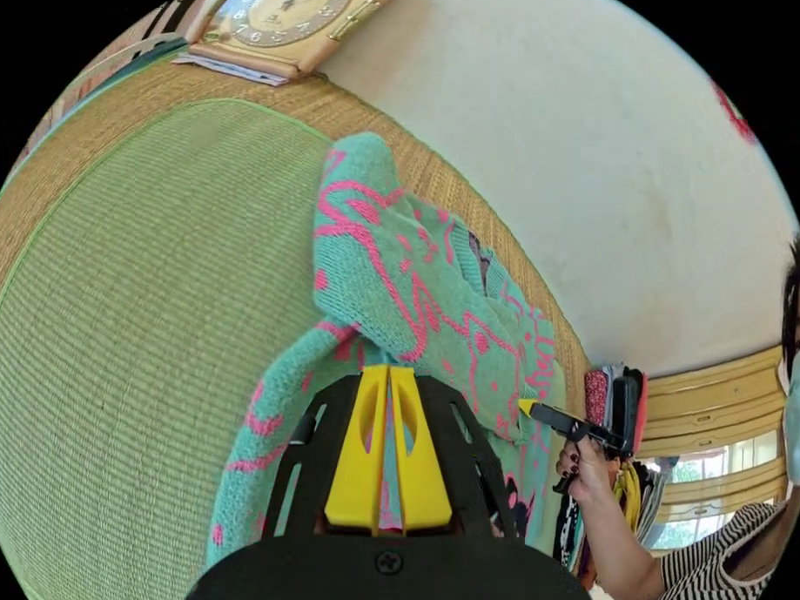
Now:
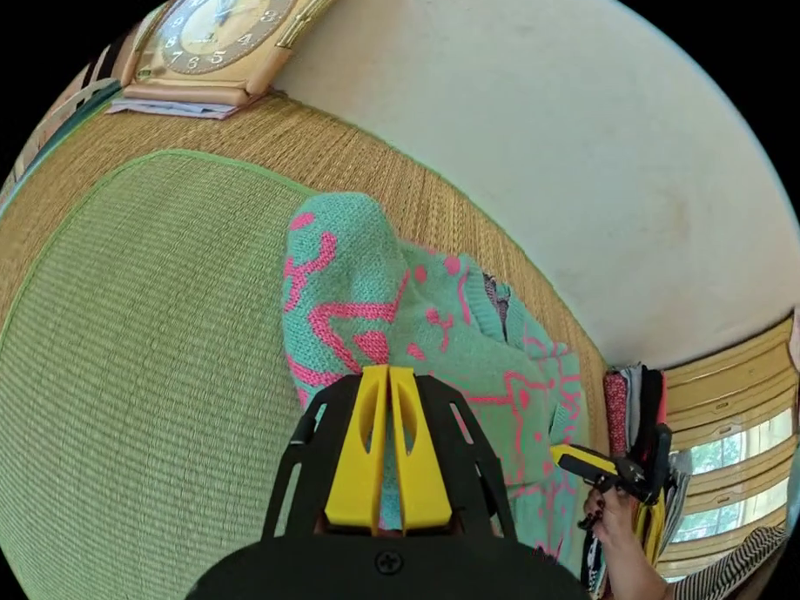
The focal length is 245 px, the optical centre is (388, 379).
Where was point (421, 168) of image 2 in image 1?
[429, 151]
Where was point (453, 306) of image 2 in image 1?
[439, 244]
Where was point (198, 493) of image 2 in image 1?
[214, 310]
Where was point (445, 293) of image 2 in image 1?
[434, 235]
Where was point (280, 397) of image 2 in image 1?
[298, 260]
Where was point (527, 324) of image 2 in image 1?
[507, 283]
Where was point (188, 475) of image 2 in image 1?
[210, 295]
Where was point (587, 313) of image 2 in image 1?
[571, 304]
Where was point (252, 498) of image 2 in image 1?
[257, 324]
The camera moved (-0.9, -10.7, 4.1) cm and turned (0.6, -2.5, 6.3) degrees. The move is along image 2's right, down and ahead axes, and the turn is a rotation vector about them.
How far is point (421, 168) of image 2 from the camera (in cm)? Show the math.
In image 1: (429, 151)
Lens distortion: too large to triangulate
Estimated depth ≈ 32.6 cm
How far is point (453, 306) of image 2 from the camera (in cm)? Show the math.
In image 1: (439, 244)
Lens distortion: too large to triangulate
Estimated depth ≈ 25.8 cm
